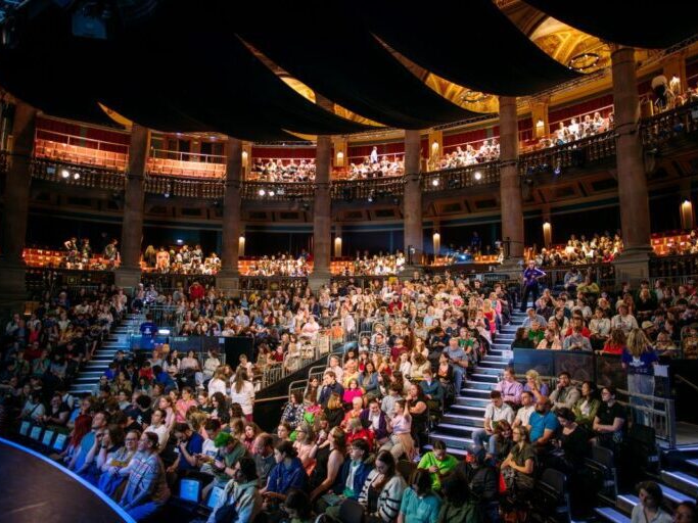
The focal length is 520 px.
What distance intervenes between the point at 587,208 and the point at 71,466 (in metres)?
20.6

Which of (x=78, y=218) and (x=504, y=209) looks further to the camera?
(x=78, y=218)

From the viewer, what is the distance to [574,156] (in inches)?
689

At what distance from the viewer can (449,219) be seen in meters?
25.7

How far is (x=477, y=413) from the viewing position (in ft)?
29.3

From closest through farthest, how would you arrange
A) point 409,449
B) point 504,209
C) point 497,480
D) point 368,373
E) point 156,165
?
point 497,480, point 409,449, point 368,373, point 504,209, point 156,165

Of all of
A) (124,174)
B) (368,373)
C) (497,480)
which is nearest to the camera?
(497,480)

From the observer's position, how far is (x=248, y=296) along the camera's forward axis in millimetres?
20215

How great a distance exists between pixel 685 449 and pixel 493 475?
104 inches

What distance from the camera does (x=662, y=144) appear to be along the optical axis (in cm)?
1487

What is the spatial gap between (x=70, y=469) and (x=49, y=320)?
7828 mm

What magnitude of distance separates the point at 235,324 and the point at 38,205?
14724 millimetres

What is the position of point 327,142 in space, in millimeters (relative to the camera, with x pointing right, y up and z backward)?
(-889, 4936, -21706)

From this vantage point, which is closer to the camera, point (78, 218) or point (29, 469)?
point (29, 469)

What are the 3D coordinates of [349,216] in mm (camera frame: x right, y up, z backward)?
(1, 2381, -27406)

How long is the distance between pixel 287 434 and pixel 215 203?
1759 centimetres

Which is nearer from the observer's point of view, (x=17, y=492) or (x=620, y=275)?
(x=17, y=492)

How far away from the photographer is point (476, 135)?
26.5 meters

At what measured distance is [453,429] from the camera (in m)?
8.53

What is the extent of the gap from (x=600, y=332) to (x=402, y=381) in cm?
403

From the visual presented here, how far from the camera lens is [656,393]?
6933 millimetres

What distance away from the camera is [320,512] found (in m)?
5.68

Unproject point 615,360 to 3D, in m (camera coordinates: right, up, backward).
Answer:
(3.96, -1.47, -7.77)
